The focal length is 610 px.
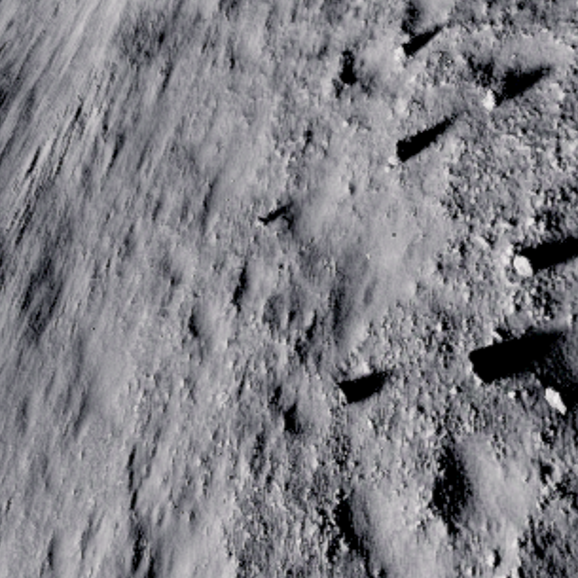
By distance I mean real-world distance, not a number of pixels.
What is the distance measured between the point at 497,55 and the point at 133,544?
7.11m

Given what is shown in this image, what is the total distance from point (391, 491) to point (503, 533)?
1030 millimetres

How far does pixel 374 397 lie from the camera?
5782 millimetres

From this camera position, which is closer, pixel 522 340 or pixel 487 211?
pixel 522 340

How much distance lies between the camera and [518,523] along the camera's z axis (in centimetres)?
439

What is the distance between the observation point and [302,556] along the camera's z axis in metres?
5.64

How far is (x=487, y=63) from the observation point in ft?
21.2

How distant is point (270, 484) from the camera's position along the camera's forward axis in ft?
20.7

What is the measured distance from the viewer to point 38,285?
15031 mm

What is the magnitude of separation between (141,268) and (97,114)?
29.1 feet

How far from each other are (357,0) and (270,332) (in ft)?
17.1

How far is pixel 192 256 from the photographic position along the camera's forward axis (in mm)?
9606

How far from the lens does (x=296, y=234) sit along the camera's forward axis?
7.76m

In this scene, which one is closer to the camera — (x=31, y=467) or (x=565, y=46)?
(x=565, y=46)

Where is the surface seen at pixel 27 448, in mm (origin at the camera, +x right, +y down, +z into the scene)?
(-5021, 3026, 11346)

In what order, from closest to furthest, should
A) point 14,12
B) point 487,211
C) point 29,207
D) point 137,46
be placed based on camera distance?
point 487,211, point 137,46, point 29,207, point 14,12

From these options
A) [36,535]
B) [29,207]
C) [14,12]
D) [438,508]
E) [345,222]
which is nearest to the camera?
[438,508]

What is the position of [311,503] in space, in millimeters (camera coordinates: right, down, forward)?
(196, 2026, 5810)

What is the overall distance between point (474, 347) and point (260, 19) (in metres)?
8.63

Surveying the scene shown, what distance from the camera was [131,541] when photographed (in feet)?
25.2

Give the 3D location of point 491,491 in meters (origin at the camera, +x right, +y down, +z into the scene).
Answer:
(1.49, 1.50, 4.63)

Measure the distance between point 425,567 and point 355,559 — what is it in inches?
27.3

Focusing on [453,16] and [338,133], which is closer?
[453,16]
